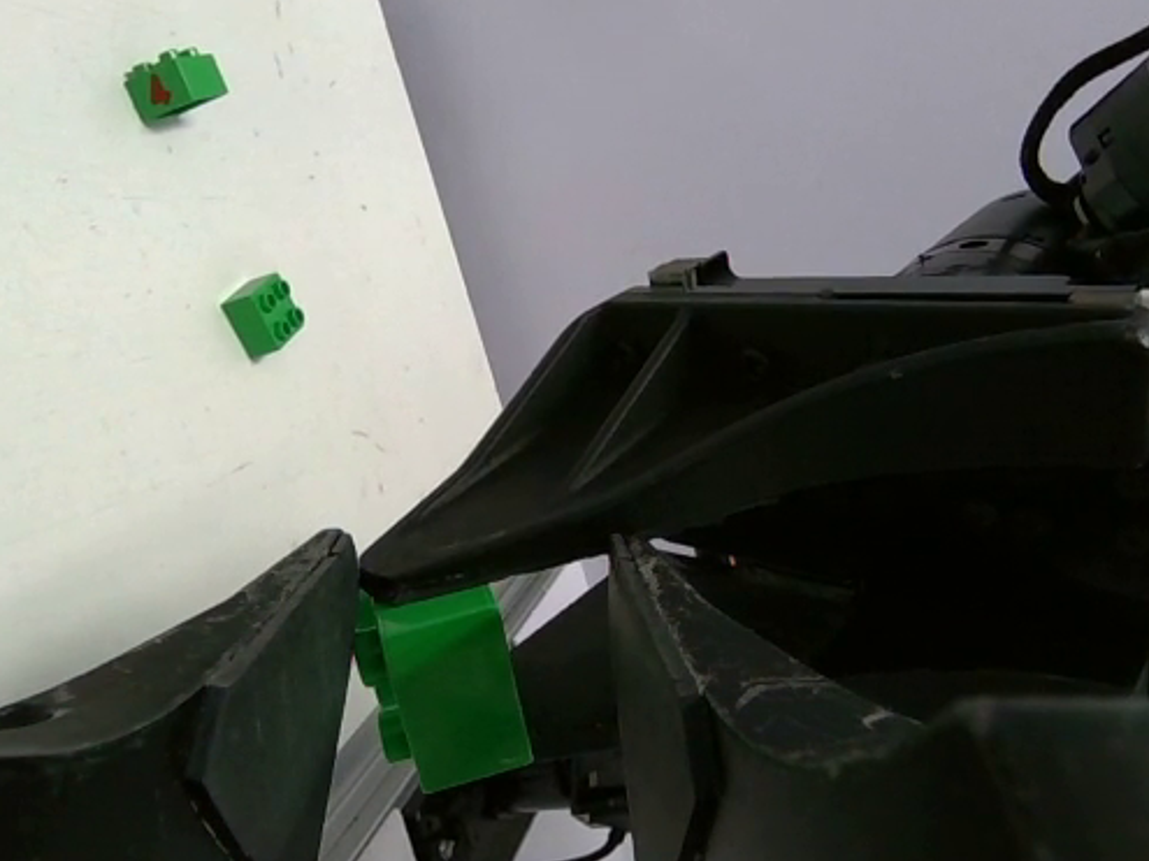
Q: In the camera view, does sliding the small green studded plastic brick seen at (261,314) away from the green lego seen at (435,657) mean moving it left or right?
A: left
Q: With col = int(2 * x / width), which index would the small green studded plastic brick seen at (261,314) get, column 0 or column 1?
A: column 0
